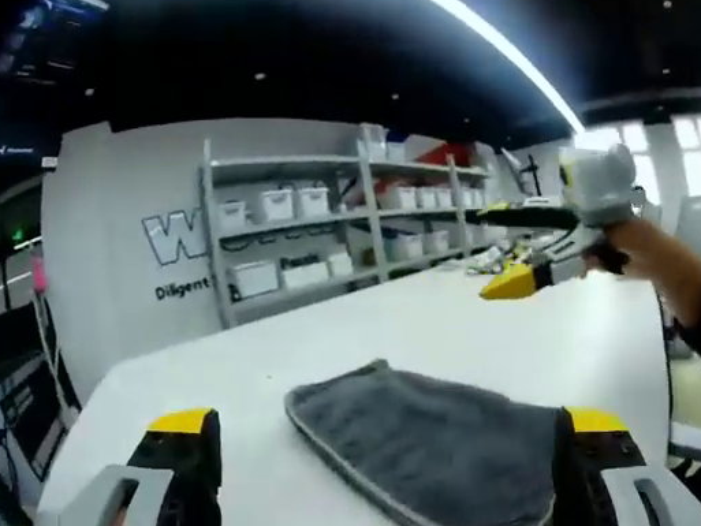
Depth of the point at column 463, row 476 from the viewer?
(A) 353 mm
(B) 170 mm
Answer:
B
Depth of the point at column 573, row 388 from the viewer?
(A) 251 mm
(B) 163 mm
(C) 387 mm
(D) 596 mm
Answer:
A
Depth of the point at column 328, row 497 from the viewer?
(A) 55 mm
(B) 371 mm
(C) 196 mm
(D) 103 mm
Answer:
C
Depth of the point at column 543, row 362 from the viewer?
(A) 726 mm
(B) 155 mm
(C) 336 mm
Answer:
C
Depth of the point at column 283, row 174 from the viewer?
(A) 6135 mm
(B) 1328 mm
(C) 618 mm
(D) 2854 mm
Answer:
D
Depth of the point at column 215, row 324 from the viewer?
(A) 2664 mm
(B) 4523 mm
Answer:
A
